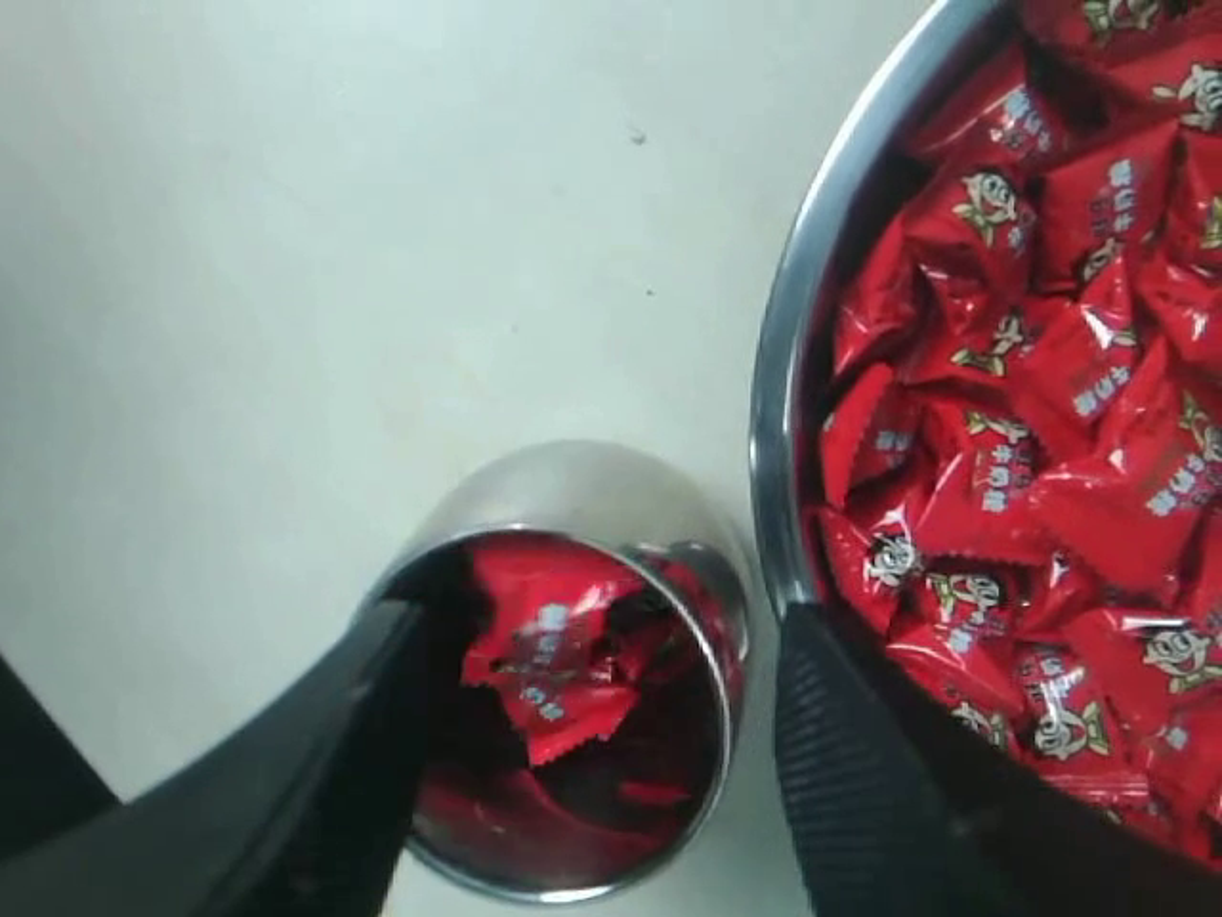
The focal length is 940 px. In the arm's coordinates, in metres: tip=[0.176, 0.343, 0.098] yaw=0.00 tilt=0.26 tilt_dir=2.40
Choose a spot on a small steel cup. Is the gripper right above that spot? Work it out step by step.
Small steel cup: at (608, 497)
Where the gripper would land: (647, 563)
Error right in the picture ≈ -0.010 m
Error up in the picture ≈ 0.006 m
Picture right, in the arm's axes = (cos(yaw), sin(yaw)) = (cos(0.00), sin(0.00)) = (1.000, 0.000)
Picture up, in the arm's axes = (-sin(yaw), cos(yaw)) = (0.000, 1.000)
Move = error right * picture right + error up * picture up = -0.010 * (1.000, 0.000) + 0.006 * (0.000, 1.000) = (-0.010, 0.006) m
Target = tip + move = (0.176, 0.343) + (-0.010, 0.006) = (0.166, 0.349) m
Length of the move = sqrt((-0.010)^2 + 0.006^2) = 0.012 m
Lined up (within 0.02 m)? 0.012 < 0.02, so yes
